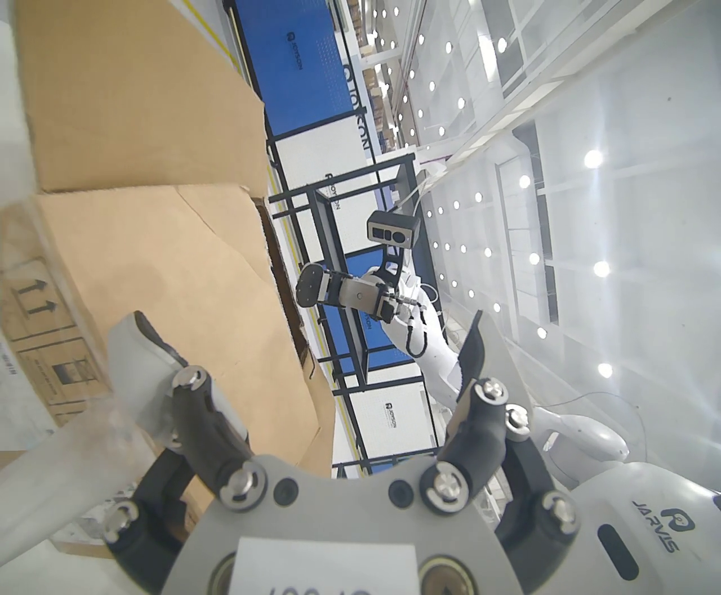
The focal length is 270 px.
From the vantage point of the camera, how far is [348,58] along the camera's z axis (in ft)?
8.68

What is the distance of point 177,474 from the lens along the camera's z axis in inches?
3.17

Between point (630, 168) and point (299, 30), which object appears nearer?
point (299, 30)

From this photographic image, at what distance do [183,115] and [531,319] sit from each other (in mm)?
6122

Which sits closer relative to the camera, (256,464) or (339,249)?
(256,464)

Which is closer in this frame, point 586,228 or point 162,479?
point 162,479

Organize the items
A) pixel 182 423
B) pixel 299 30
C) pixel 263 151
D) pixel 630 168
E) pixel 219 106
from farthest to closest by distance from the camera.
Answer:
1. pixel 630 168
2. pixel 299 30
3. pixel 263 151
4. pixel 219 106
5. pixel 182 423

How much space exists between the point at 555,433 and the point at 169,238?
690 millimetres

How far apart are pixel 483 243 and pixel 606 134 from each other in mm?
2510

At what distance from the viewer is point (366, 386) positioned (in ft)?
3.45

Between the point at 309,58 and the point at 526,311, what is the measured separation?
5.30 meters

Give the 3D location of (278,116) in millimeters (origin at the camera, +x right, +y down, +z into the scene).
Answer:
(-706, -1984, 2812)

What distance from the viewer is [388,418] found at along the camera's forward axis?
11.084 ft

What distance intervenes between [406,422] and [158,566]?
370.7 centimetres

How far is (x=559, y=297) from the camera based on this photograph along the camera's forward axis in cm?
452.4

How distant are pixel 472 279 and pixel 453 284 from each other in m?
0.54

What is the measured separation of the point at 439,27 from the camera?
406.9 cm

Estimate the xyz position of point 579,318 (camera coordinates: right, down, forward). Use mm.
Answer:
(3885, 269, 4296)

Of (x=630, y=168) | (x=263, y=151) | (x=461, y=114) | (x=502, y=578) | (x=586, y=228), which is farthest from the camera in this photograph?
(x=461, y=114)

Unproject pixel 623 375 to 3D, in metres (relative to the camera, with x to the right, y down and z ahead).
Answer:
(4.195, 1.101, 3.780)

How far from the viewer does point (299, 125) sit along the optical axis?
2.82 metres

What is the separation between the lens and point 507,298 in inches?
211.10

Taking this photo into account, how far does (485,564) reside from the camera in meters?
0.04
